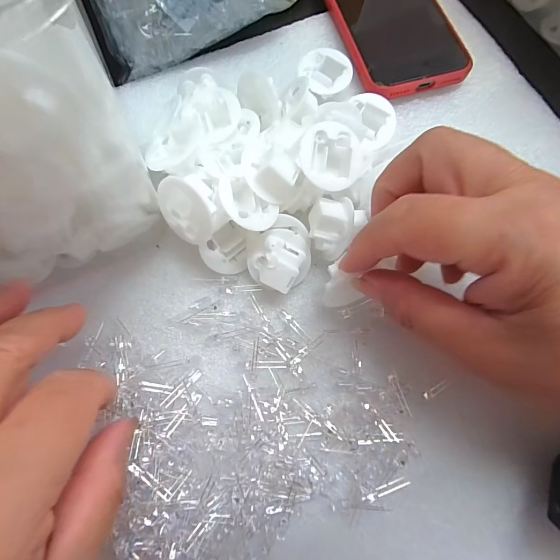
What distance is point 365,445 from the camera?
0.547 feet

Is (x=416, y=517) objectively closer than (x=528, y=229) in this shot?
No

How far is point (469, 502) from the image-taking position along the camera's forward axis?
16.4 cm

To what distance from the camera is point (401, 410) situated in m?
0.171

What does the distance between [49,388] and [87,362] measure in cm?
6.7

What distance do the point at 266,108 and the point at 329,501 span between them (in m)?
0.209

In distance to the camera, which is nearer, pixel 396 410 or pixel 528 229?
pixel 528 229

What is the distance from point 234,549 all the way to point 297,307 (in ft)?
0.370

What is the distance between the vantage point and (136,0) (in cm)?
20.6

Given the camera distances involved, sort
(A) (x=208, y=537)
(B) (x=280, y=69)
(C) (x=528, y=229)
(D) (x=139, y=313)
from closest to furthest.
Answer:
(C) (x=528, y=229)
(A) (x=208, y=537)
(D) (x=139, y=313)
(B) (x=280, y=69)

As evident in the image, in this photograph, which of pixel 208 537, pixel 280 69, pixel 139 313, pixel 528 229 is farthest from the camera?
pixel 280 69

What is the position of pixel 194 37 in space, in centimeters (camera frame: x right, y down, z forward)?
(-5.4, -15.3, 22.1)

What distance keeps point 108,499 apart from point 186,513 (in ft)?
0.145

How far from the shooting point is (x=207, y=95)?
193 millimetres

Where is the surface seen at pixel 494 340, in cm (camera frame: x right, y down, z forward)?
(7.2, 2.0, 11.8)

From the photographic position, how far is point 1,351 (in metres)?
0.112

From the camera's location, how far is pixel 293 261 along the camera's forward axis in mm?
177

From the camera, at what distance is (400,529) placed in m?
0.162

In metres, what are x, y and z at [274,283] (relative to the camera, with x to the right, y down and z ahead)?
(-0.003, 0.002, 0.175)

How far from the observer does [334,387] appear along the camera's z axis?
17.7 centimetres

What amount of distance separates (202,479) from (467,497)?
123 mm

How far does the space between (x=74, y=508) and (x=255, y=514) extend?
76 millimetres

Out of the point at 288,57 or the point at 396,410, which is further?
the point at 288,57
